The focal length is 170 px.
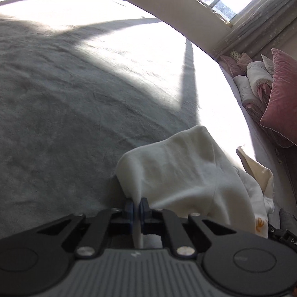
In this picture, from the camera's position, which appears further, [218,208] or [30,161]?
[218,208]

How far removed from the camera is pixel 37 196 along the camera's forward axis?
113 millimetres

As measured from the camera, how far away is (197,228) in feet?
0.256

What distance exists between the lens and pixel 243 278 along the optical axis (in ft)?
0.125

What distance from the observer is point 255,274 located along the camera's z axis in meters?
0.039

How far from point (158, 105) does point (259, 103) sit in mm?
878

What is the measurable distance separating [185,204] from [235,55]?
2228 mm

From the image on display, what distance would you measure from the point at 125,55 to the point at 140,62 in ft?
0.129

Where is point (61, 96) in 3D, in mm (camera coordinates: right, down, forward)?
(-102, -64, 179)

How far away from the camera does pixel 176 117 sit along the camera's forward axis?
0.305 m

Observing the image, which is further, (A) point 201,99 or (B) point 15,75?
(A) point 201,99

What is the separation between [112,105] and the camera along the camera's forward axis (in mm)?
222

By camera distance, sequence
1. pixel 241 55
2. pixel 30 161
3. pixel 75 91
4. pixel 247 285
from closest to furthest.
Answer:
pixel 247 285 < pixel 30 161 < pixel 75 91 < pixel 241 55

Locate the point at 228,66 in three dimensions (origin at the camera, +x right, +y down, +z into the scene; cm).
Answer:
(92.8, -95.6, 165.7)

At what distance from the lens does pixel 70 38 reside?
258mm

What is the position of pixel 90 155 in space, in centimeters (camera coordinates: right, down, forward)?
(-5.8, 0.6, 16.3)

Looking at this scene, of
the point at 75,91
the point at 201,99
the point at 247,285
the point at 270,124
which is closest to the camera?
the point at 247,285

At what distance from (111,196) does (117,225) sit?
0.066 metres

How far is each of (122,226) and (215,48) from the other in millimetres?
2455

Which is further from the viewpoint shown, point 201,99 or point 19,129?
point 201,99

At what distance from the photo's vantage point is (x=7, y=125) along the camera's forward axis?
12.1cm

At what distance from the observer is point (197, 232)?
0.077 meters

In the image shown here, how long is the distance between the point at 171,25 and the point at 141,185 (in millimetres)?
2438
